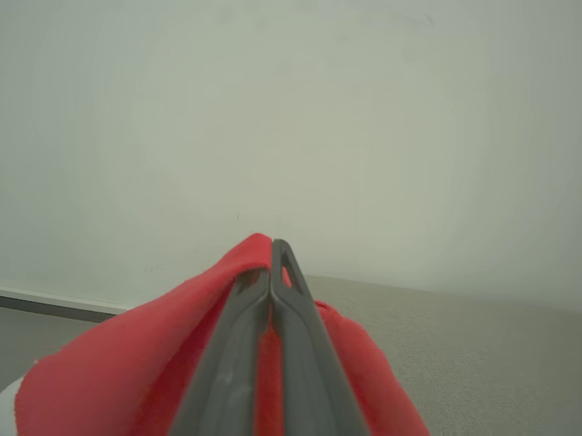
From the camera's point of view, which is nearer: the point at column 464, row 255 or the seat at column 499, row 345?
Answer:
the seat at column 499, row 345
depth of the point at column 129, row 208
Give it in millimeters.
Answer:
667 millimeters
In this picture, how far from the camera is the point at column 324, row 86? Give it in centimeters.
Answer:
58.7 centimeters
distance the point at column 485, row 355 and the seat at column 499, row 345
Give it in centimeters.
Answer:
5.3 centimeters
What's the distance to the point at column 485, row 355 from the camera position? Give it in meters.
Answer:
0.432 meters
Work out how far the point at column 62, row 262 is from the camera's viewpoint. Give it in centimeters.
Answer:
71.0 centimeters
